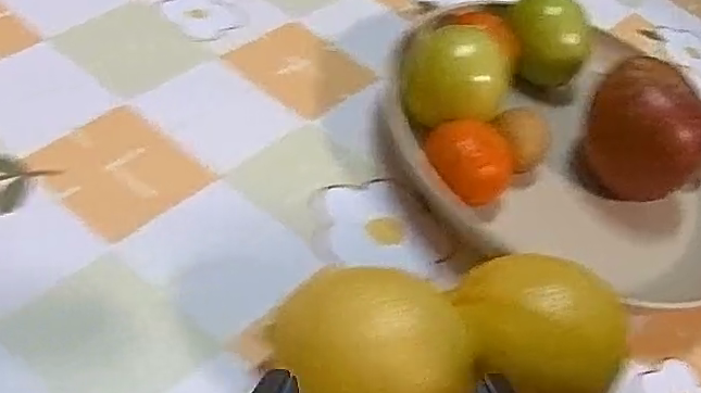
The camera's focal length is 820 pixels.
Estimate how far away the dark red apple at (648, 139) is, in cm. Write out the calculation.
True span ≈ 6.0 cm
Edges: (603, 79), (684, 186)
Span in the image = √((684 − 603)² + (186 − 79)²) = 134 px
Depth = focal length × true span ÷ span in the image = 820 × 6.0 ÷ 134 = 36.7 cm
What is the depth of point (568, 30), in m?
0.393
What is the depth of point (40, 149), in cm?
29.7
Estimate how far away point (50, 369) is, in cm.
23.9
